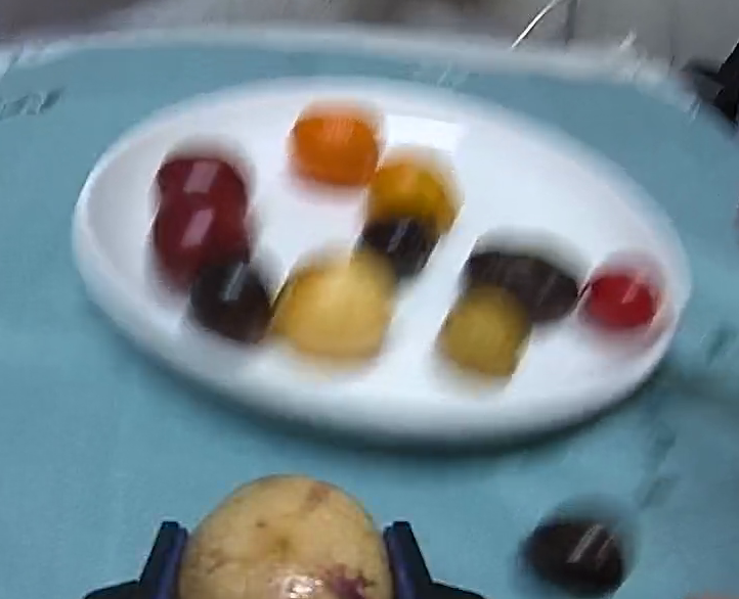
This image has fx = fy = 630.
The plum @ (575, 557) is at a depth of 6.2 in.
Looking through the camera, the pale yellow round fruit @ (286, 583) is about 3.7 in away.
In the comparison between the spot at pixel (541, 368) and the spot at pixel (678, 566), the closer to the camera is the spot at pixel (678, 566).
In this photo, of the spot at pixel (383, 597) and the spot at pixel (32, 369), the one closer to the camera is the spot at pixel (383, 597).
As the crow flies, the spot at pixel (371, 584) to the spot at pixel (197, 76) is 16.1 in.
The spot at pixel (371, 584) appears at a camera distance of 3.9 in.
